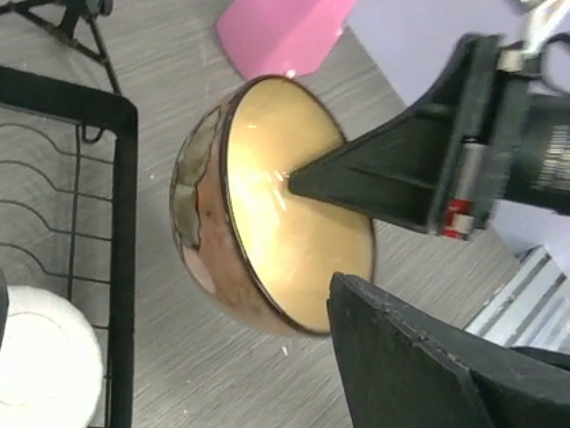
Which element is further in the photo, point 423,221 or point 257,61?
point 257,61

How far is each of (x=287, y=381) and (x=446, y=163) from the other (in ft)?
0.922

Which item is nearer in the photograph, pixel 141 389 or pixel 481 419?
pixel 481 419

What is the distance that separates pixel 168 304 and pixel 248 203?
0.629ft

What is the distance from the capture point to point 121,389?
38.5 cm

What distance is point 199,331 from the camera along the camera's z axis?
0.486 metres

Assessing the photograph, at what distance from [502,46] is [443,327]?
222 millimetres

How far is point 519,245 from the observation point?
30.97 inches

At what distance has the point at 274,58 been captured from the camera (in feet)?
2.009

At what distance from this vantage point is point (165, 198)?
519 mm

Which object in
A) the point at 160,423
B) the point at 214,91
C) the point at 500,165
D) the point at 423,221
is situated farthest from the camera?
the point at 214,91

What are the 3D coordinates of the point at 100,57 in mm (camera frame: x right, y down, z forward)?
(-164, -139, 498)

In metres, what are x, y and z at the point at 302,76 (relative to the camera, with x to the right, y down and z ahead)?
(0.017, -0.158, 0.686)

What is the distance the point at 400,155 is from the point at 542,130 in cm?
6.5

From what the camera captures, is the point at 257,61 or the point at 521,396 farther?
the point at 257,61

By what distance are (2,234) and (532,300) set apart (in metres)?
0.592

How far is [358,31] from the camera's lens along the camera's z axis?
2.574 ft

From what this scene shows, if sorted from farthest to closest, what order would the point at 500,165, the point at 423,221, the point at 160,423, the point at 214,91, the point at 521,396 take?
the point at 214,91 > the point at 160,423 > the point at 423,221 > the point at 500,165 > the point at 521,396

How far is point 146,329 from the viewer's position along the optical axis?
45.9 centimetres

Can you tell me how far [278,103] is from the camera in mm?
312

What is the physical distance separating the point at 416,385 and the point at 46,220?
0.406 metres

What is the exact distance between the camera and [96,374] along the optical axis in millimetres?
356

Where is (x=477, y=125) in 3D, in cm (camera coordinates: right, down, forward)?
(9.0, -4.3, 30.1)
